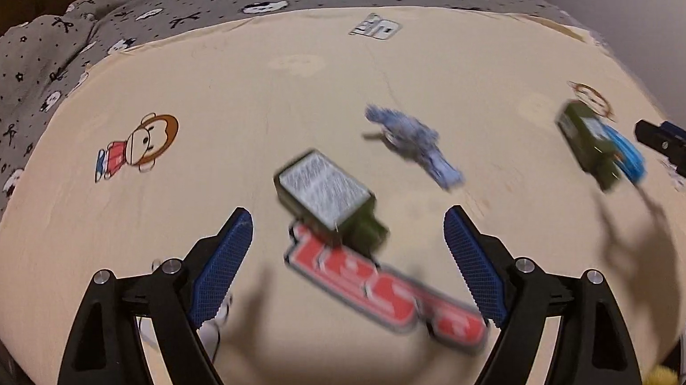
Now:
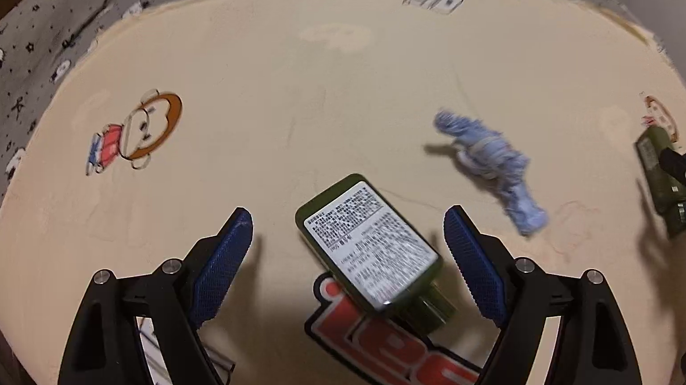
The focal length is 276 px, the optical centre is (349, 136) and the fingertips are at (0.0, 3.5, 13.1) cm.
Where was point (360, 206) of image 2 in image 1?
[316, 166]
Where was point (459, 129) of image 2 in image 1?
[383, 117]
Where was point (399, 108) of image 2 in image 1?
[344, 111]
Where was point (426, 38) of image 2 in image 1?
[367, 60]
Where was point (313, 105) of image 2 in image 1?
[281, 115]
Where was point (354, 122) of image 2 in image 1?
[311, 123]
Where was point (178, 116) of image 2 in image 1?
[176, 131]
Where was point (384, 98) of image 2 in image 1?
[333, 106]
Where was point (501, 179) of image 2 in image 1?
[418, 149]
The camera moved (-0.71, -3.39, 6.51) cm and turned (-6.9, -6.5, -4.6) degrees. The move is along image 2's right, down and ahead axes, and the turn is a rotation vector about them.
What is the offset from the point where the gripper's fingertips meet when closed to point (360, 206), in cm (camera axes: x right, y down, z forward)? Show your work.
In image 1: (316, 166)
Lens distortion: small
Without the rotation = (316, 166) rotated by (6.9, 6.5, 4.6) degrees = (347, 131)
Shift in y = 131 − 206 = -75 px
Pixels from centre = 131 − 136 = -5 px
Depth = (focal length × move down − pixels from centre × move ahead) / shift = (276 × (-3.39) − (-5) × 6.51) / (-75) = (-935.64 − (-32.55)) / (-75) = -903.09 / (-75) = 12.0 cm
Right of the camera = (x − centre x) × depth / focal length = (360 − 349) × 12.0 / 276 = 0.5 cm
Down from the camera = (y − centre y) × depth / focal length = (206 − 136) × 12.0 / 276 = 3.0 cm
Offset = (right, down, depth) − fingertips = (0.5, 3.0, 12.0) − (0.0, 3.5, 13.1) = (0.5, -0.5, -1.1) cm
Between the fingers? yes
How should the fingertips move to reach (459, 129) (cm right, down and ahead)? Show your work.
In image 1: (383, 117)
Lens distortion: small
Without the rotation = (383, 117) rotated by (6.9, 6.5, 4.6) degrees = (419, 87)
Shift in y = 87 − 129 = -42 px
Pixels from centre = 87 − 136 = -49 px
Depth = (focal length × move down − pixels from centre × move ahead) / shift = (276 × (-3.39) − (-49) × 6.51) / (-42) = (-935.64 − (-318.99)) / (-42) = -616.65 / (-42) = 14.7 cm
Right of the camera ≈ 6.2 cm
Down from the camera ≈ -0.4 cm
Offset = (right, down, depth) − fingertips = (6.2, -0.4, 14.7) − (0.0, 3.5, 13.1) = (6.2, -3.9, 1.6) cm
Between the fingers? no
